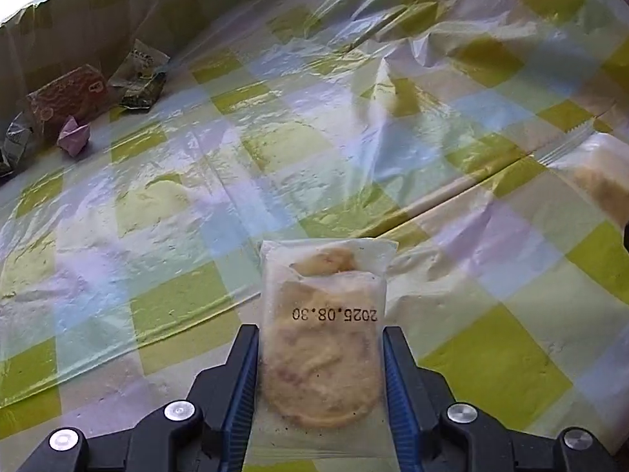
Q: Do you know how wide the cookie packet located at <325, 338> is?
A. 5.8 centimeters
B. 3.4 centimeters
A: B. 3.4 centimeters
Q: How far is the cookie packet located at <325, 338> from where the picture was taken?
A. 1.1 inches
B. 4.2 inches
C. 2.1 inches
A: B. 4.2 inches
